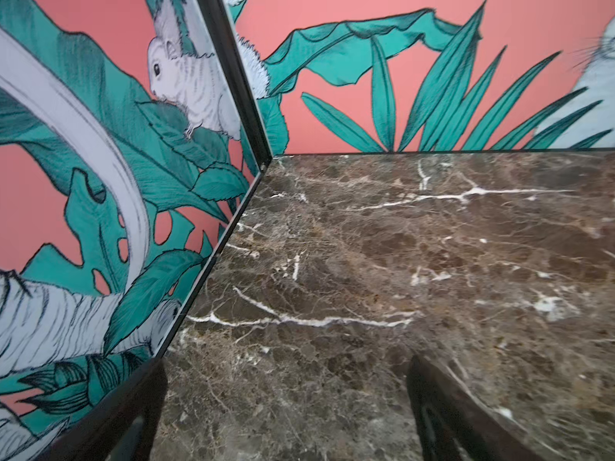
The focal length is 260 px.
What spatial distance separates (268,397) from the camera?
0.885 ft

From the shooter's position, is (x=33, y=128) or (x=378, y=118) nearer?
(x=33, y=128)

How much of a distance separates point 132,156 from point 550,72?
1.857 ft

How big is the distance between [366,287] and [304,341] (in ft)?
0.32

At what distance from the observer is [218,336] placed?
32.0cm

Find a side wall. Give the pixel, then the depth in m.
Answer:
(81,239), 0.257 m

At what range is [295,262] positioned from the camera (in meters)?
0.37

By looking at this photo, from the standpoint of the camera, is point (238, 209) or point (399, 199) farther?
point (238, 209)

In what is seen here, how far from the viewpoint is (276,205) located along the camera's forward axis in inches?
17.84

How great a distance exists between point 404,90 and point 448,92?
0.208 ft

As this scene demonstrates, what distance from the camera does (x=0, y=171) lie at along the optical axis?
0.19m

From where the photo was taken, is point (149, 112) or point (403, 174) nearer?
point (149, 112)

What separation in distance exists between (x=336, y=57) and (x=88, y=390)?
0.55 m

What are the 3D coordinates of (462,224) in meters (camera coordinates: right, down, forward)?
(0.200, -0.009, 0.361)

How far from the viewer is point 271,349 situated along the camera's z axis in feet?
0.98

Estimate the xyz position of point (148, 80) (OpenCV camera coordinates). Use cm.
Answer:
(-21.1, -18.5, 31.6)

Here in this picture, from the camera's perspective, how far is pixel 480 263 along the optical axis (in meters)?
0.32

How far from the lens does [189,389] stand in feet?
0.94
